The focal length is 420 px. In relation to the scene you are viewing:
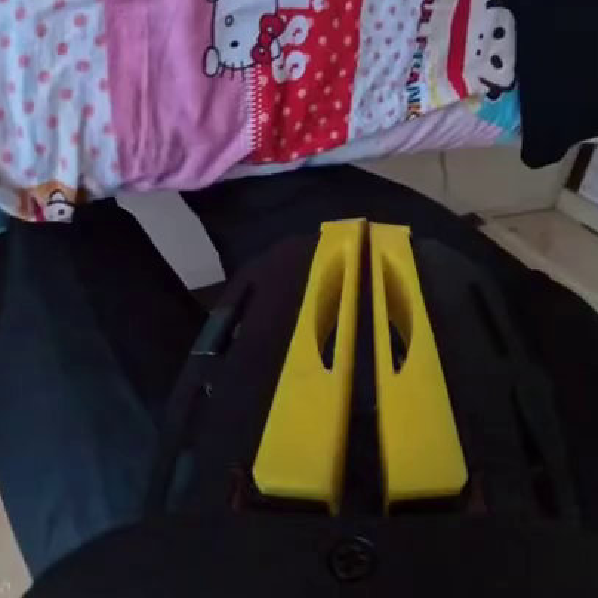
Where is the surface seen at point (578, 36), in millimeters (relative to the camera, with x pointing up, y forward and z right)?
(356, 409, 377)

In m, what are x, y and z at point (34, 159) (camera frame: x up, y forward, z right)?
(0.087, 0.248, -0.185)

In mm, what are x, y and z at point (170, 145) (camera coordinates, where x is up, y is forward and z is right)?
(110, 291, -98)

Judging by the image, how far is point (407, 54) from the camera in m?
0.34

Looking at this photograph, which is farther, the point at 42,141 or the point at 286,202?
the point at 286,202

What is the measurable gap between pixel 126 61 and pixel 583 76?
605mm

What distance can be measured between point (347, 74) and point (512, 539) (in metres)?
0.36

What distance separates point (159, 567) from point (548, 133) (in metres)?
0.68

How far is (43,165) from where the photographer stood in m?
0.26

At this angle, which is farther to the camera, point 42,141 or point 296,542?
point 42,141

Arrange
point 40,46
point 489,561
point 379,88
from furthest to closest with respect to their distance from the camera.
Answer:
1. point 379,88
2. point 40,46
3. point 489,561

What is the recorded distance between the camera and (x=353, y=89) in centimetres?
34.0

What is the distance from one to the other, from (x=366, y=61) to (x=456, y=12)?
0.14m

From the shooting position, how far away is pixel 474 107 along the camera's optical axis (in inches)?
17.20

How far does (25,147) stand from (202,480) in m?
0.27

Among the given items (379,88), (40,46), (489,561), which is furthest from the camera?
(379,88)

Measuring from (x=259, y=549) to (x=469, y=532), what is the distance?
29 millimetres

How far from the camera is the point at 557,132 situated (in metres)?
0.52

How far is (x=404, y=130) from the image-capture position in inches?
16.55

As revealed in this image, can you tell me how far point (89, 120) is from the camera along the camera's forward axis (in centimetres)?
25.0

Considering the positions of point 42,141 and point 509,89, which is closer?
point 42,141

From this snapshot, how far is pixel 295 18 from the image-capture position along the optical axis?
10.65 inches

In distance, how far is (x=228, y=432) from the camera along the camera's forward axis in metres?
0.07
